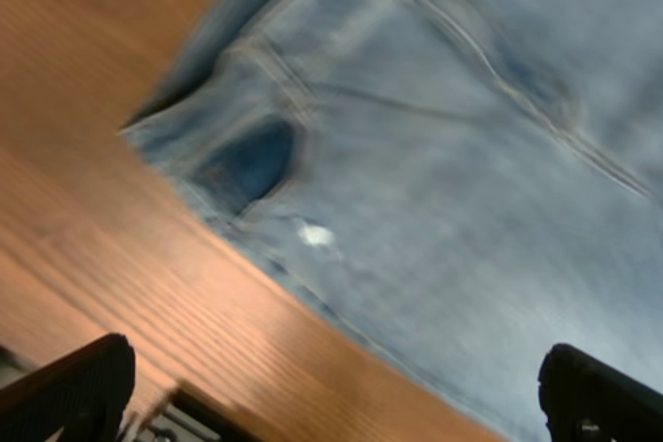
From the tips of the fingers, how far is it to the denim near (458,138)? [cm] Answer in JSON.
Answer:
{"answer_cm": 23.0}
